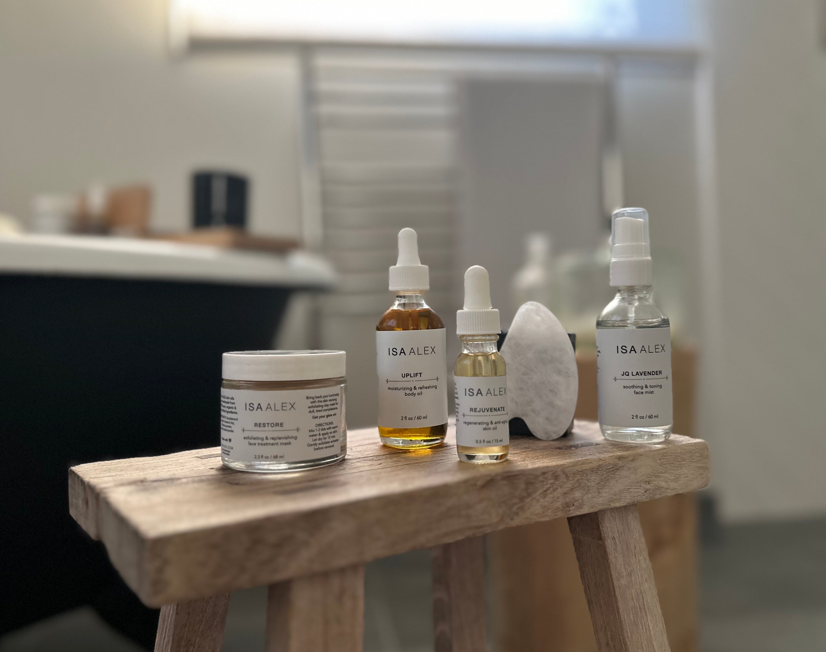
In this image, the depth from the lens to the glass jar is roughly 0.490 meters.
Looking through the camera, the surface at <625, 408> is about 0.545 meters away.
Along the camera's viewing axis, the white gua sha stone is 0.567 meters out.
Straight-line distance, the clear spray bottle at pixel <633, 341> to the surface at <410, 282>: 0.128 meters.
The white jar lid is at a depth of 0.492 meters.
